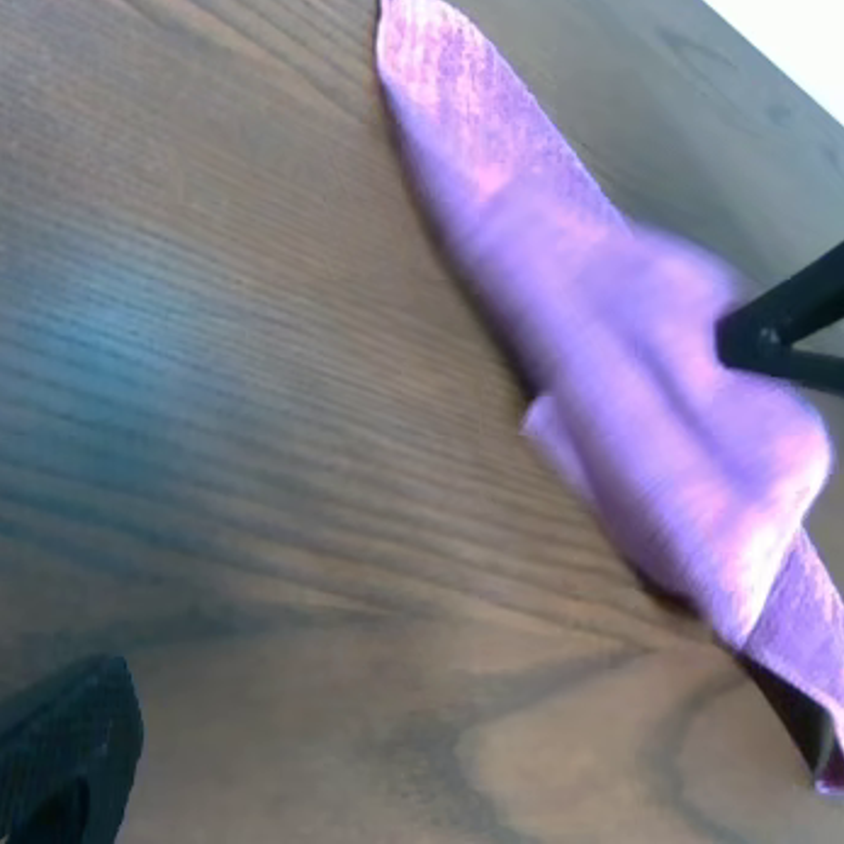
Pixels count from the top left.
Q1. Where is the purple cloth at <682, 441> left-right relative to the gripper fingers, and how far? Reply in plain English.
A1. That's 2.6 inches right.

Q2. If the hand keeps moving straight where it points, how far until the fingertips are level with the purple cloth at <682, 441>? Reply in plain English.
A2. Around 6.4 inches forward.

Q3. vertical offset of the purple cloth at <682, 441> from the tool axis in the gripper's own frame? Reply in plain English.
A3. Shift 2.2 inches down.

